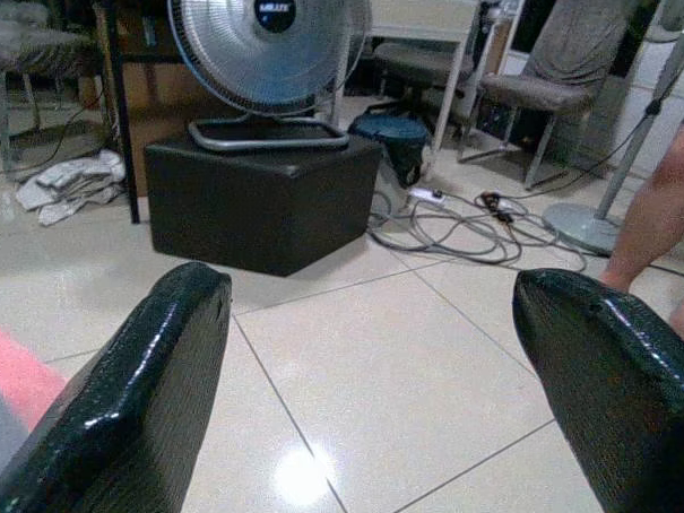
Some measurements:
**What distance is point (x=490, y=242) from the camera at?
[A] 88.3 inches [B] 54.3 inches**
[B] 54.3 inches

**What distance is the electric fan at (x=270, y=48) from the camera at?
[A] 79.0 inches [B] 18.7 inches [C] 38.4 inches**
[C] 38.4 inches

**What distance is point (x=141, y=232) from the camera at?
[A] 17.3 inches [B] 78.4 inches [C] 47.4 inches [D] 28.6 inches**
[C] 47.4 inches

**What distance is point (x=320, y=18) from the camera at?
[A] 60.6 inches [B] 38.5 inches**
[B] 38.5 inches

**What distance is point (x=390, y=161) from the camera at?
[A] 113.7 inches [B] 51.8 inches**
[B] 51.8 inches

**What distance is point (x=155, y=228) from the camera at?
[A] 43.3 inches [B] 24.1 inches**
[A] 43.3 inches

